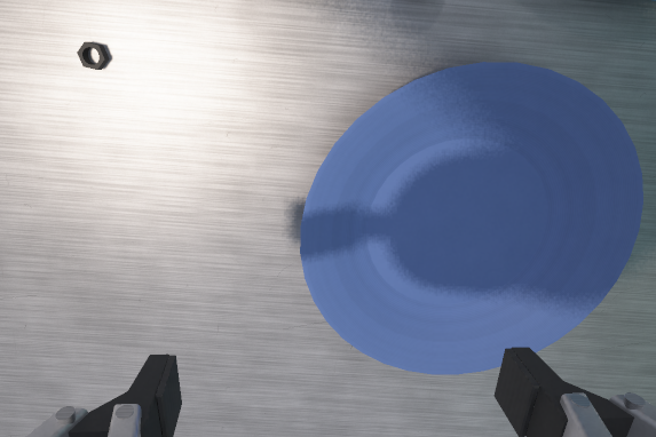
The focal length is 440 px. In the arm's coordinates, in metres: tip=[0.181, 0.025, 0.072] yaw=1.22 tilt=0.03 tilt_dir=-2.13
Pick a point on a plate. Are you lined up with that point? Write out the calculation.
Plate: pixel (471, 217)
Going straight down, the gripper lands at: (320, 229)
Error right in the image: about 0.096 m
Error up in the image: about 0.001 m
Image right, in the arm's axes = (cos(yaw), sin(yaw)) = (cos(1.22), sin(1.22)) = (0.344, 0.939)
Image up, in the arm's axes = (-sin(yaw), cos(yaw)) = (-0.939, 0.344)
Move = error right * image right + error up * image up = 0.096 * (0.344, 0.939) + 0.001 * (-0.939, 0.344) = (0.032, 0.090) m
Goal = tip + move = (0.181, 0.025) + (0.032, 0.090) = (0.213, 0.115) m
Length of the move = sqrt(0.032^2 + 0.090^2) = 0.096 m
Lined up (within 0.02 m)? 0.096 >= 0.02, so no
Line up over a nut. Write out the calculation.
Nut: pixel (86, 60)
Going straight down, the gripper lands at: (320, 229)
Error right in the image: about -0.129 m
Error up in the image: about 0.092 m
Image right, in the arm's axes = (cos(yaw), sin(yaw)) = (cos(1.22), sin(1.22)) = (0.344, 0.939)
Image up, in the arm's axes = (-sin(yaw), cos(yaw)) = (-0.939, 0.344)
Move = error right * image right + error up * image up = -0.129 * (0.344, 0.939) + 0.092 * (-0.939, 0.344) = (-0.131, -0.089) m
Goal = tip + move = (0.181, 0.025) + (-0.131, -0.089) = (0.050, -0.064) m
Length of the move = sqrt((-0.131)^2 + (-0.089)^2) = 0.158 m
Lined up already (within 0.02 m)? 0.158 >= 0.02, so no
